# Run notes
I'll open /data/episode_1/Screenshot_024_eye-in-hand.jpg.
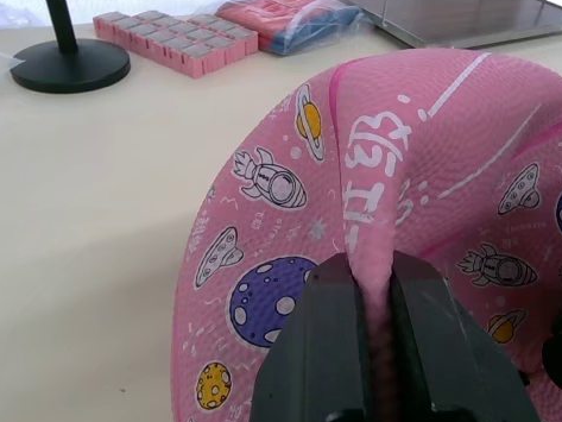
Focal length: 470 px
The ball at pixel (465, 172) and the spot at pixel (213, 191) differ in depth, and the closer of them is the ball at pixel (465, 172).
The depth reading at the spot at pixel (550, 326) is 0.138 meters.
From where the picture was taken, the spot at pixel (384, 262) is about 0.081 meters away.
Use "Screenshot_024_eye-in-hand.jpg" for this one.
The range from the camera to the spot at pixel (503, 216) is 0.132 meters.
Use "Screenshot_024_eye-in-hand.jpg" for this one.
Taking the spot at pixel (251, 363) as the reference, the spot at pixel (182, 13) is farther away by 0.468 meters.
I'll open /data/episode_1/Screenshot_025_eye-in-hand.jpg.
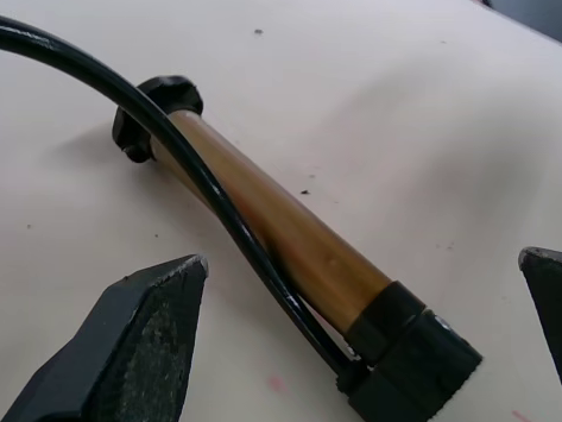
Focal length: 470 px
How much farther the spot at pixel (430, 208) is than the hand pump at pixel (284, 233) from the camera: 0.081 meters.
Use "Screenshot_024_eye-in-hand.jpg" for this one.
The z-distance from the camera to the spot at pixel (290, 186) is 0.127 meters.
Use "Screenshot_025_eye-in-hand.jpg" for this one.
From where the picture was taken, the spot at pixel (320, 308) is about 0.175 meters away.
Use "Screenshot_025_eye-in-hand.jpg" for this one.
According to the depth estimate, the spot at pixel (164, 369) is 0.077 meters from the camera.
